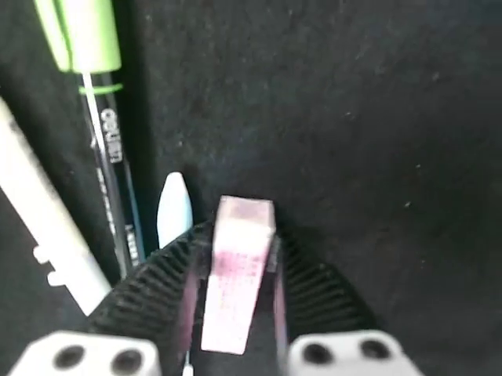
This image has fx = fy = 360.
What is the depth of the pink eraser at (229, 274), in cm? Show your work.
Physical size ≈ 1.8 cm
Endpoints: (209, 272), (262, 278)
Apparent size = √((262 − 209)² + (278 − 272)²) = 53 px
Distance = focal length × physical size ÷ apparent size = 360 × 1.8 ÷ 53 = 12.2 cm
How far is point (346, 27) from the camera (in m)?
0.092
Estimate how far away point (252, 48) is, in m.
0.096
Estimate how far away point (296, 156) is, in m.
0.111
